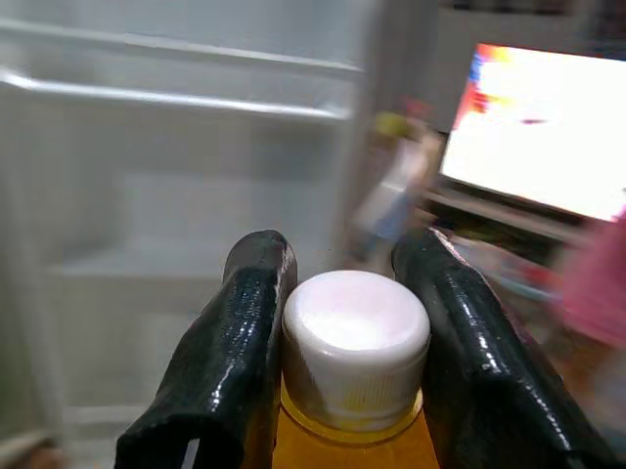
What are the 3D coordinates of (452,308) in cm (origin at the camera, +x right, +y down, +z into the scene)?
(2.3, 1.3, 6.5)

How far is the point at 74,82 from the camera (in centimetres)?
39.3

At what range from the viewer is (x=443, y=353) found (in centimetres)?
6.5

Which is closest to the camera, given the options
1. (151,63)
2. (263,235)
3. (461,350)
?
(461,350)

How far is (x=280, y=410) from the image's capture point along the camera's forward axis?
74mm

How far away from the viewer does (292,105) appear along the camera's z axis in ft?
1.464

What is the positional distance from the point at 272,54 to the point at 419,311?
1.308 feet

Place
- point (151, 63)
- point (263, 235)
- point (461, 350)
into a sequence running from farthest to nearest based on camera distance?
point (151, 63), point (263, 235), point (461, 350)

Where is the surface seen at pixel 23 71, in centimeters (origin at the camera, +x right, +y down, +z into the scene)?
(-26.9, -14.8, 36.9)

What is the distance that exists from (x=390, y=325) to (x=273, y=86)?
1.319ft

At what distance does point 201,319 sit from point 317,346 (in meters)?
0.020

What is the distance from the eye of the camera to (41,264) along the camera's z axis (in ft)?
1.590

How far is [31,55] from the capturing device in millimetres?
369

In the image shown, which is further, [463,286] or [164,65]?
[164,65]

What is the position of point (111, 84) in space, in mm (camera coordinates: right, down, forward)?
(-206, -149, 404)

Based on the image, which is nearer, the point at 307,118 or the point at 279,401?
the point at 279,401

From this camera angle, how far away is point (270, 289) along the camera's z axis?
68 mm

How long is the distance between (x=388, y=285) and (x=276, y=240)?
28mm

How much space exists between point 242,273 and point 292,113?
39.9 centimetres

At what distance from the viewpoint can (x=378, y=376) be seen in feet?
0.217

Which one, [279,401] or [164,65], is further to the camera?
[164,65]

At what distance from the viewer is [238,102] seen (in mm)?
444

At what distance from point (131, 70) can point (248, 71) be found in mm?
117
